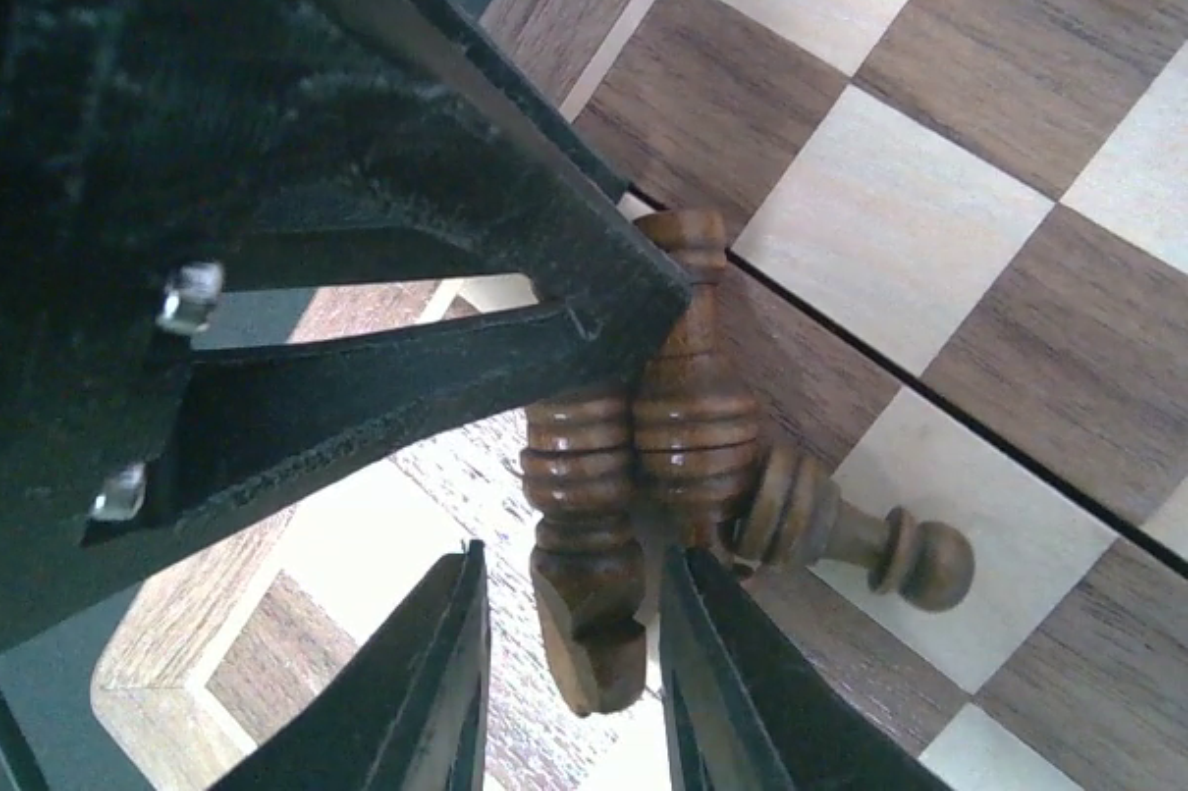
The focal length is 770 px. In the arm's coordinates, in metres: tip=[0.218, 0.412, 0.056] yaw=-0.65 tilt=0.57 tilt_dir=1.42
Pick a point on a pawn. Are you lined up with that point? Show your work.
Pawn: at (798, 525)
Spot straight below the gripper: (583, 579)
Offset right in the picture ≈ 0.027 m
Offset up in the picture ≈ 0.008 m
Picture right, in the arm's axes = (cos(yaw), sin(yaw)) = (cos(-0.65), sin(-0.65)) = (0.796, -0.605)
Picture up, in the arm's axes = (-sin(yaw), cos(yaw)) = (0.605, 0.796)
Move = offset right * picture right + offset up * picture up = 0.027 * (0.796, -0.605) + 0.008 * (0.605, 0.796) = (0.026, -0.010) m
Target = tip + move = (0.218, 0.412) + (0.026, -0.010) = (0.244, 0.402) m
Distance to move = sqrt(0.026^2 + (-0.010)^2) = 0.028 m
Lined up (within 0.02 m)? 0.028 >= 0.02, so no
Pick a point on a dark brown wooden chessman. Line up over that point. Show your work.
Dark brown wooden chessman: at (580, 458)
Spot straight below the gripper: (583, 579)
Offset right in the picture ≈ 0.000 m
Offset up in the picture ≈ 0.015 m
Picture right, in the arm's axes = (cos(yaw), sin(yaw)) = (cos(-0.65), sin(-0.65)) = (0.796, -0.605)
Picture up, in the arm's axes = (-sin(yaw), cos(yaw)) = (0.605, 0.796)
Move = offset right * picture right + offset up * picture up = 0.000 * (0.796, -0.605) + 0.015 * (0.605, 0.796) = (0.009, 0.012) m
Target = tip + move = (0.218, 0.412) + (0.009, 0.012) = (0.227, 0.424) m
Distance to move = sqrt(0.009^2 + 0.012^2) = 0.015 m
Lined up to begin with (within 0.02 m)? 0.015 < 0.02, so yes
